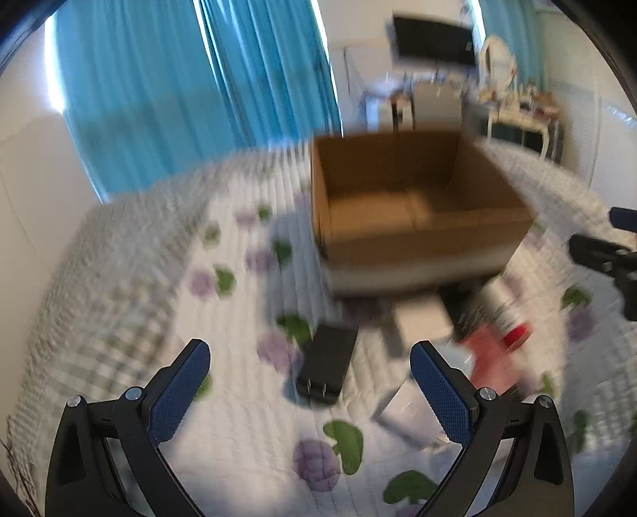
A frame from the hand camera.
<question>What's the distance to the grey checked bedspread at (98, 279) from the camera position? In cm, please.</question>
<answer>25.6 cm</answer>
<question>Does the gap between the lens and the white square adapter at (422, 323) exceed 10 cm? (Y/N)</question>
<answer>Y</answer>
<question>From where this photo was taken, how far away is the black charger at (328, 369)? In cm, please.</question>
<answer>18.6 cm</answer>
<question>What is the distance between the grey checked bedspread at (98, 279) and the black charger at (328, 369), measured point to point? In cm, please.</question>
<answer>33.1 cm</answer>
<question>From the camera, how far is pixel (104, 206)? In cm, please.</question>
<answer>57.6 cm</answer>
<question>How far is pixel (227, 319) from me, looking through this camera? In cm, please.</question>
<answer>23.7 cm</answer>
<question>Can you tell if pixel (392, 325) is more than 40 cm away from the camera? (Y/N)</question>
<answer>N</answer>
